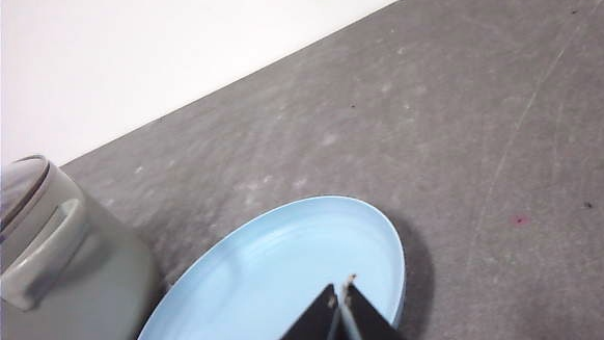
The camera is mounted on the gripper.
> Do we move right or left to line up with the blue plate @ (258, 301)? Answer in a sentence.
Pretty sure it's left.
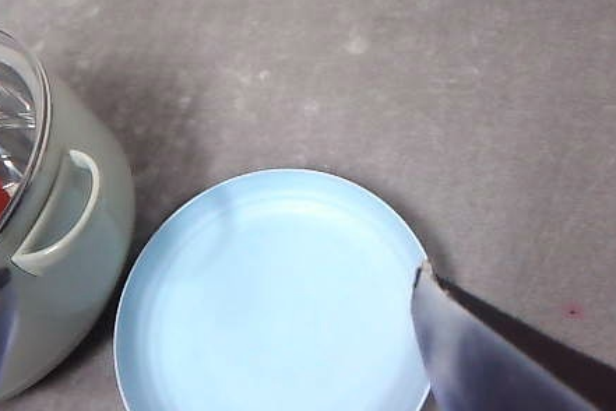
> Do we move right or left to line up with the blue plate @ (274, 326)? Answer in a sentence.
Pretty sure it's right.
